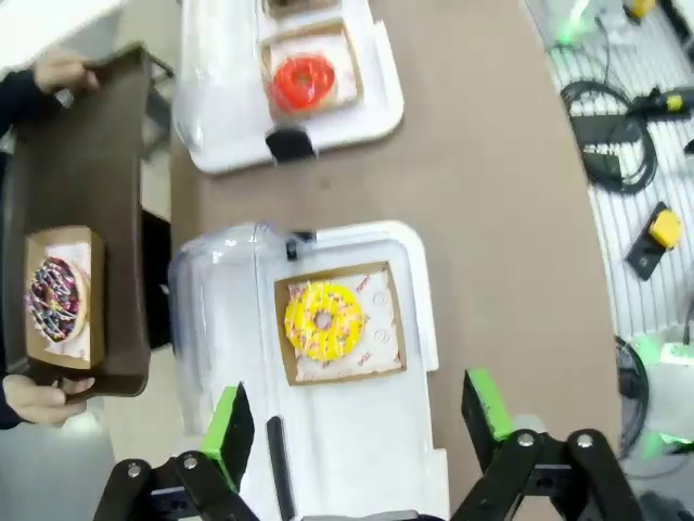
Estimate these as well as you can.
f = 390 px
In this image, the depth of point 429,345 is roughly 44 cm.
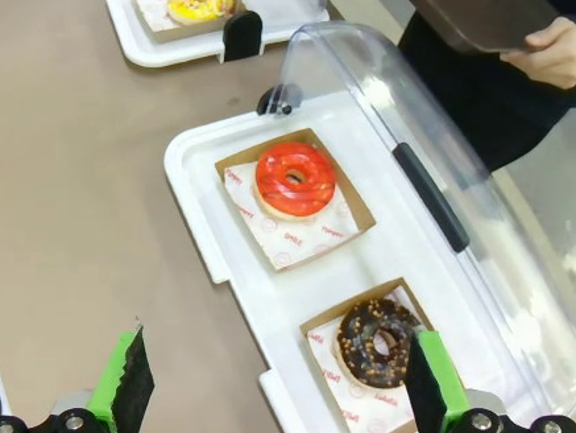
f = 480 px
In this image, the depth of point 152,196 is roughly 52 cm.
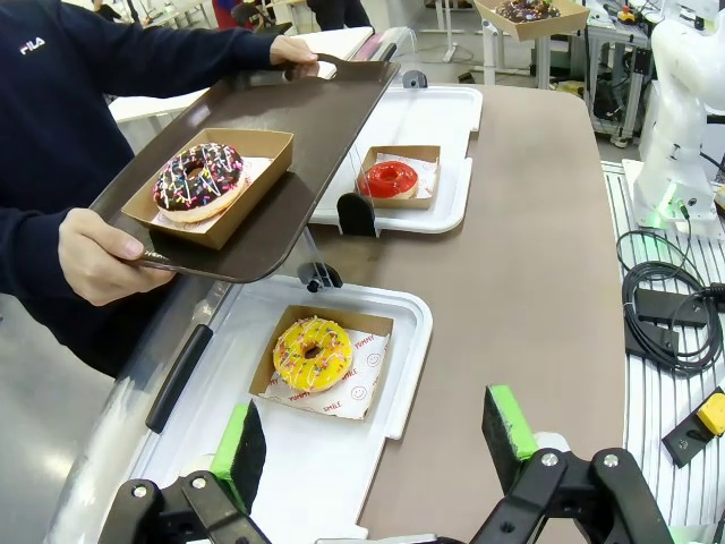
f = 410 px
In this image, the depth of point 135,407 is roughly 47 cm.
